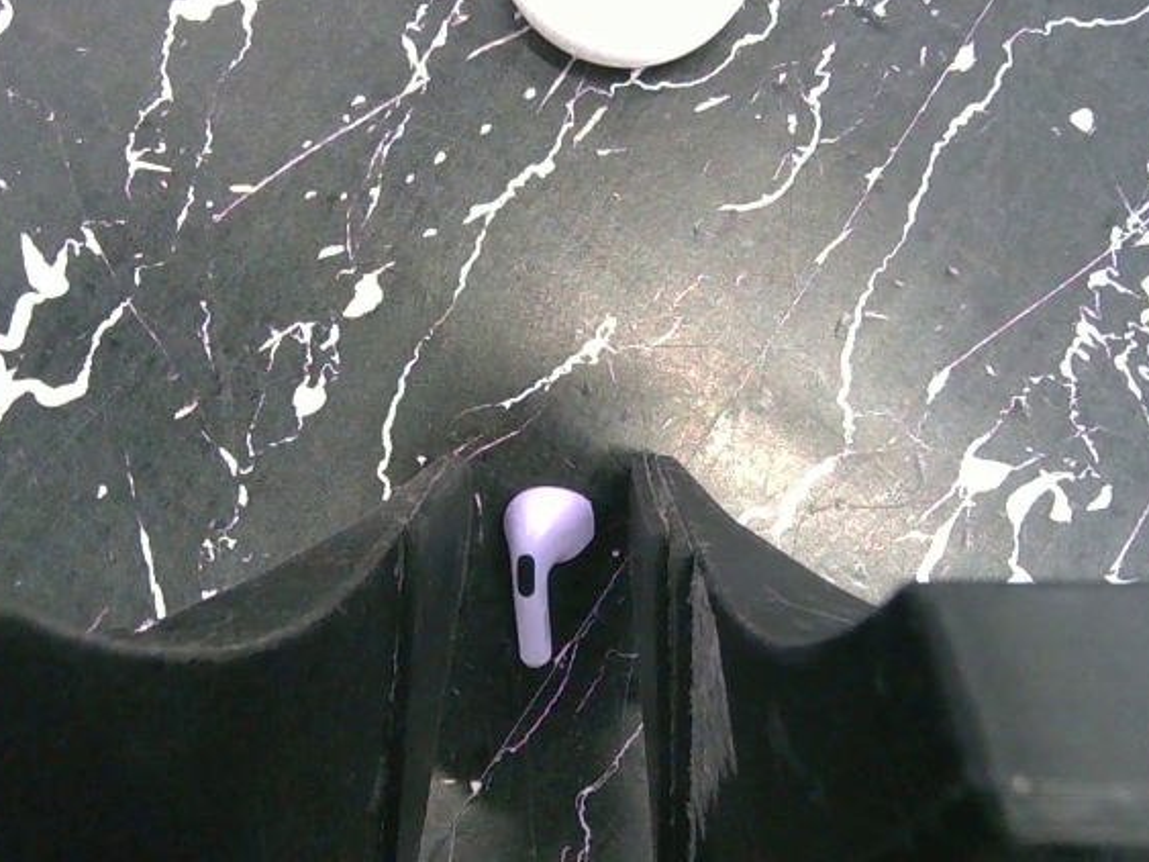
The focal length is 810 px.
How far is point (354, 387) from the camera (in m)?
0.15
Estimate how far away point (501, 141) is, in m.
0.16
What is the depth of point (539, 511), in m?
0.14
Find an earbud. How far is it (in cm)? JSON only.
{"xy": [547, 519], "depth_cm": 14.3}
